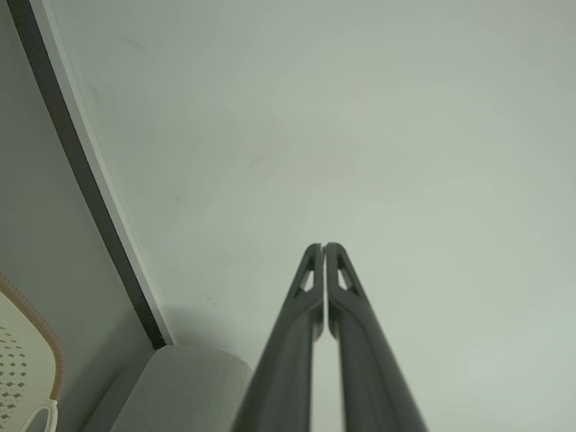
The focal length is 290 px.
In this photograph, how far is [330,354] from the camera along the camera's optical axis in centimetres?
77.3

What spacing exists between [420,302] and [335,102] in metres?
0.522

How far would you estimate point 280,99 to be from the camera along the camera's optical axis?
523 mm

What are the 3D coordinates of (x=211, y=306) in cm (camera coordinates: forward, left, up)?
(78.3, 20.1, -24.2)

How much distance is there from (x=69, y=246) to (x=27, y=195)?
12.8 cm

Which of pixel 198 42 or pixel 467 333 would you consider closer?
pixel 198 42

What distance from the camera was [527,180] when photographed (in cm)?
53.0

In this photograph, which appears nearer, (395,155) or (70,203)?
(395,155)

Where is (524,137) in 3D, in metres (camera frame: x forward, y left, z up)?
(0.496, -0.436, 0.147)

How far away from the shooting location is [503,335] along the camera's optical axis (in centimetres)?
71.0

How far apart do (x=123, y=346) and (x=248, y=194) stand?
0.522 m

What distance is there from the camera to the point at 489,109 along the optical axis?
486mm

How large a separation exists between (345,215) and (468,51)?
35.8 centimetres

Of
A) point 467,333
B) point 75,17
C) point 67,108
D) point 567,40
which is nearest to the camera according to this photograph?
point 567,40

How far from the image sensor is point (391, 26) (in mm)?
452

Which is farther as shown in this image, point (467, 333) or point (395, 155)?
point (467, 333)

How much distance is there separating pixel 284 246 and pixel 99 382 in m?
0.521

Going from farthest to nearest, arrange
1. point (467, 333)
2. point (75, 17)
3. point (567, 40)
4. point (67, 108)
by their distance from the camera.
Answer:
point (467, 333) → point (67, 108) → point (75, 17) → point (567, 40)

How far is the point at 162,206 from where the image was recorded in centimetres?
65.2

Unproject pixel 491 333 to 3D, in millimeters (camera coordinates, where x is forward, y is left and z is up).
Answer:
(714, -547, -317)

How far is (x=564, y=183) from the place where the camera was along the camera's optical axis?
1.702ft

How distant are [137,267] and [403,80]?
703mm

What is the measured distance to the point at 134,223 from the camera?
0.682m
